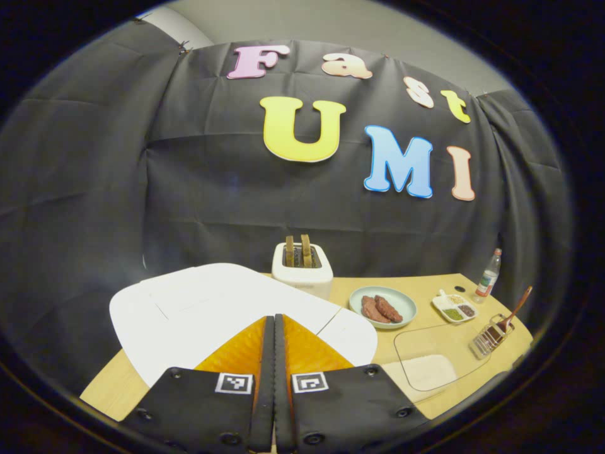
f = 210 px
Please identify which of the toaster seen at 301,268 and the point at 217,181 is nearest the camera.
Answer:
The nearer one is the toaster seen at 301,268.
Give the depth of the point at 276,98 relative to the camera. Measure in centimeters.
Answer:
It's 71.3 centimeters away.
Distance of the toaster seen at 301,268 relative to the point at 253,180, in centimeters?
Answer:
Roughly 46.7 centimeters.
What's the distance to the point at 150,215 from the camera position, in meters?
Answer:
Close to 0.732 meters.
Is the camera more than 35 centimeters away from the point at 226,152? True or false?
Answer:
True.
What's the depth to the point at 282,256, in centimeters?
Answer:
About 50.9 centimeters from the camera.
